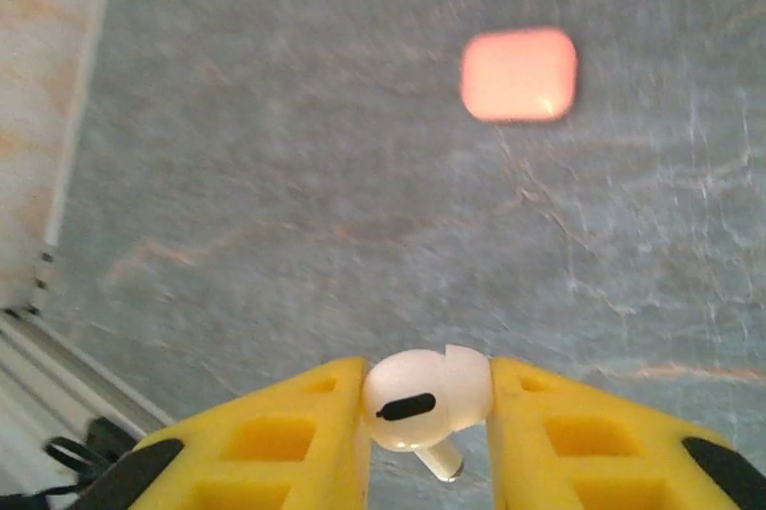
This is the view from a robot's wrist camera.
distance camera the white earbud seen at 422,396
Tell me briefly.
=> The white earbud seen at 422,396 appears at a camera distance of 8.0 centimetres.
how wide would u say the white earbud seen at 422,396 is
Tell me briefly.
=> For the white earbud seen at 422,396, the width is 1.9 centimetres.
